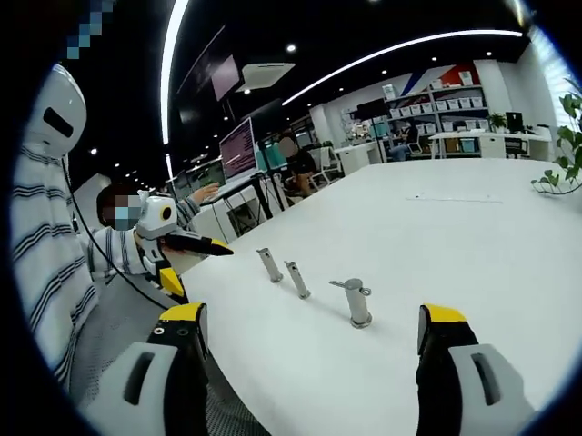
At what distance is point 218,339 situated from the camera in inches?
9.31

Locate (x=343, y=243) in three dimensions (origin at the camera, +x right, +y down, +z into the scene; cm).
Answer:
(8.2, 4.5, 39.4)

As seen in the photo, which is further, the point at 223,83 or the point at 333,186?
the point at 333,186

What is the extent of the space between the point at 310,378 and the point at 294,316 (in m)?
0.10

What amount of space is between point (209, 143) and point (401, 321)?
6031 mm

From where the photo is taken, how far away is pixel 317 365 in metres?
0.17

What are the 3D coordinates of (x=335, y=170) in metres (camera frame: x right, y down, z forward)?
(0.618, -1.038, 3.711)

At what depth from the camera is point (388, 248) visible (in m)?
0.32

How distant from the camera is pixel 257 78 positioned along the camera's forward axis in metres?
2.52

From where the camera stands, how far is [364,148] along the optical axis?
11.359 feet

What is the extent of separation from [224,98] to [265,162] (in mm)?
1376

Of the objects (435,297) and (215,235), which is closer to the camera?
(435,297)

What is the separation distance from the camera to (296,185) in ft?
8.21

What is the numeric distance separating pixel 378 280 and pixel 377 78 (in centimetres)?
603.7

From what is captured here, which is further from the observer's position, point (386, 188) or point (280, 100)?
point (280, 100)

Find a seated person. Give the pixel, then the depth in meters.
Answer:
[296,163], 2.429 meters

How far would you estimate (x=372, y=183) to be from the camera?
0.73m

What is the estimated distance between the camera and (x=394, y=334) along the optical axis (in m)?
0.17
